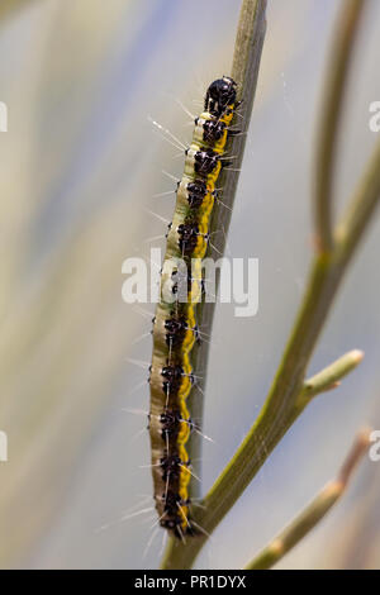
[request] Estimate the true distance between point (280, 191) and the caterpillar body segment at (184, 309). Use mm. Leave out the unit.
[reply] 16
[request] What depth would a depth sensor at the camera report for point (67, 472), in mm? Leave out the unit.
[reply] 75
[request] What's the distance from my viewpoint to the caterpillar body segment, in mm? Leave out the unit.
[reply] 64
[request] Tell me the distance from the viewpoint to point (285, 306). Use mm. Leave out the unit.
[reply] 74
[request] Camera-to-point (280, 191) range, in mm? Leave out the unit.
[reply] 76
